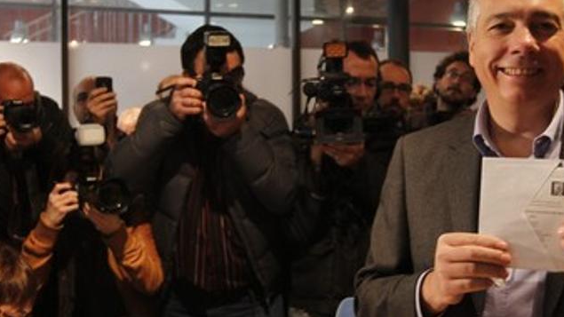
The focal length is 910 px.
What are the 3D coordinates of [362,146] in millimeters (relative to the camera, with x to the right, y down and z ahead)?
(265, -41, 2981)

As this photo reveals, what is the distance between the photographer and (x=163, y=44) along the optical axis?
23.9ft

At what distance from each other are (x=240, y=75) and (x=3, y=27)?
4.50 meters

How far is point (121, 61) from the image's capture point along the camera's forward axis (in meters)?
7.17

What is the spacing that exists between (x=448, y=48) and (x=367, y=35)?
792 mm

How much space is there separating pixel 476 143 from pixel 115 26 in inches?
236

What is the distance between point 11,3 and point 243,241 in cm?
476

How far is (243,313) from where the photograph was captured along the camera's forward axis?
3.02 meters

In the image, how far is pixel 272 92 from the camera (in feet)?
24.5

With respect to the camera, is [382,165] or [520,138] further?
[382,165]

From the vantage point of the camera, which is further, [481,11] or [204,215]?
[204,215]

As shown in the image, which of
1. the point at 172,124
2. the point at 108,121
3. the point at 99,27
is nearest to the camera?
the point at 172,124

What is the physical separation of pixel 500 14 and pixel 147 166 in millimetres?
1700

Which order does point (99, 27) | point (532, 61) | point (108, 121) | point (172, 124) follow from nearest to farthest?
1. point (532, 61)
2. point (172, 124)
3. point (108, 121)
4. point (99, 27)

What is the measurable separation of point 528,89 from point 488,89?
0.25ft

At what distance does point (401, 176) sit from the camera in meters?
1.63

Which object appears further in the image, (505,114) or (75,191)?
(75,191)

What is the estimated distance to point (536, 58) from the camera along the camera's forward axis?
1466mm

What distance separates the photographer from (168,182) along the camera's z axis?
303cm

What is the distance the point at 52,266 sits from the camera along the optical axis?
3.13 metres

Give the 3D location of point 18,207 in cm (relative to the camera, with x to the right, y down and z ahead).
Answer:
(-90, 17, 311)

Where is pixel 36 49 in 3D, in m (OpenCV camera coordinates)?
(-1.91, -0.85, 7.07)

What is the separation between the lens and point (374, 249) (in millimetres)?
1650
